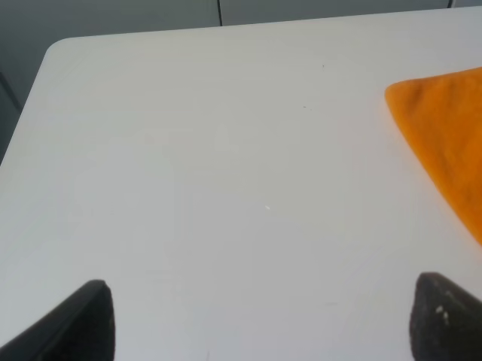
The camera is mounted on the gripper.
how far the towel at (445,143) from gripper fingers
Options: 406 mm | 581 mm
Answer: 406 mm
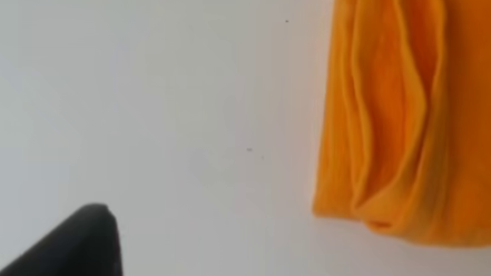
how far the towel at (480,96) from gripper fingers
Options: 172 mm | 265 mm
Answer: 265 mm
